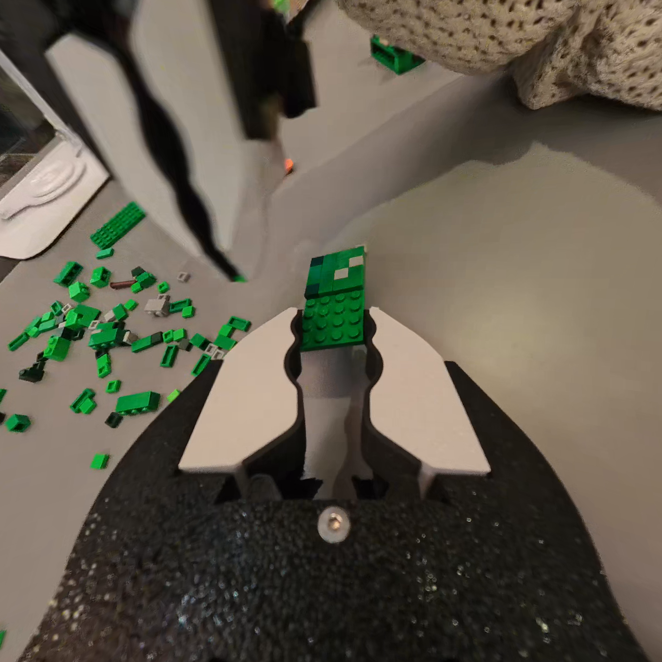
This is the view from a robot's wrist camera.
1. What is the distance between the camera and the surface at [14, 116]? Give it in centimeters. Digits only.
252.0
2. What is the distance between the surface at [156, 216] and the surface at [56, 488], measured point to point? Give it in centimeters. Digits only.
18.4
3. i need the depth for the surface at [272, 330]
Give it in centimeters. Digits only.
10.9
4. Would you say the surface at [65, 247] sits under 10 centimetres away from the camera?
No.
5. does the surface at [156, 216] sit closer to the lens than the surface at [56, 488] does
Yes.
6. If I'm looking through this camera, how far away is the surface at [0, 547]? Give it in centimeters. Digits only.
16.3
